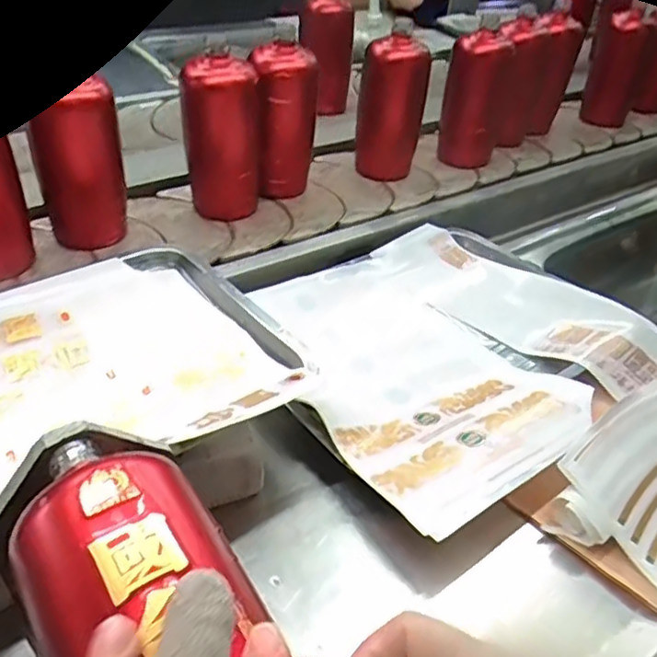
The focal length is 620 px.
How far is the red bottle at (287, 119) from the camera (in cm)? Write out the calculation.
Edge pixels: (280, 40), (293, 198)
True size ~ 18.9 cm
Size in the image = sqrt((293 - 280)**2 + (198 - 40)**2) = 159 px
Depth = focal length * true size / size in the image = 620 * 18.9 / 159 = 73.7 cm
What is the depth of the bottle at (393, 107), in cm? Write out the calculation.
Edge pixels: (402, 33), (379, 181)
True size ~ 19.7 cm
Size in the image = sqrt((402 - 379)**2 + (181 - 33)**2) = 150 px
Depth = focal length * true size / size in the image = 620 * 19.7 / 150 = 81.4 cm
